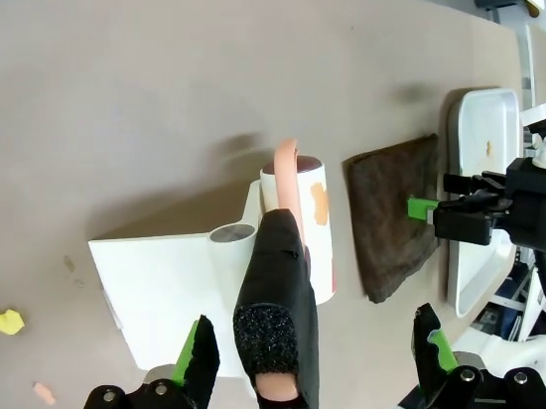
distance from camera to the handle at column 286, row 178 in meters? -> 0.206 metres
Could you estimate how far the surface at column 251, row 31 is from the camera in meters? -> 0.251 metres
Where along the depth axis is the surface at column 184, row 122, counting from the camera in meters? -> 0.234 metres
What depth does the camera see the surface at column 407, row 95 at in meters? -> 0.379 metres
